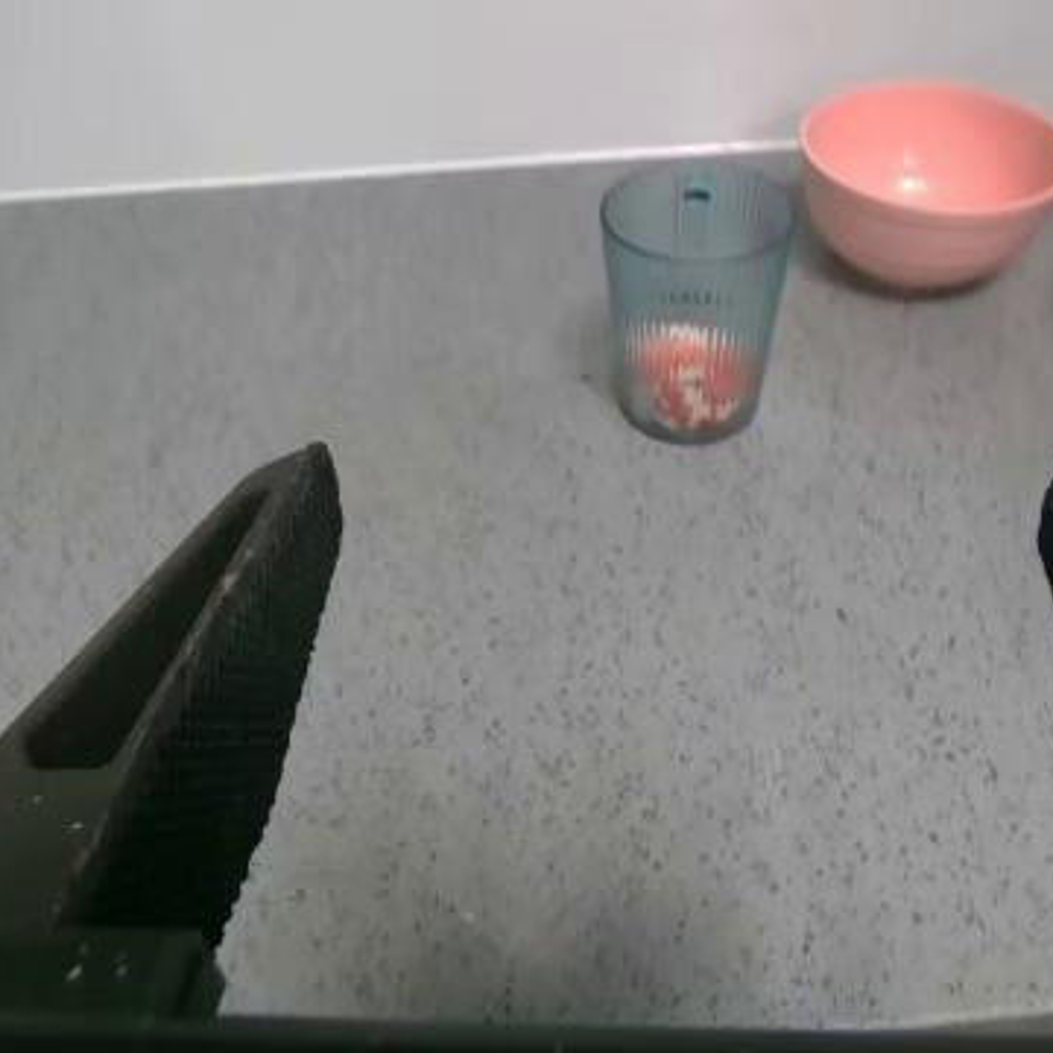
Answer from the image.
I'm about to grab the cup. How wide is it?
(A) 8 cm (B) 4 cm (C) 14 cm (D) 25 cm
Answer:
(A) 8 cm
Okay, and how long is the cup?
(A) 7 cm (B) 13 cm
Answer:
(B) 13 cm
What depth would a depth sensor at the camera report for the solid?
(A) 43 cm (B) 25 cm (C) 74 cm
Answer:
(A) 43 cm
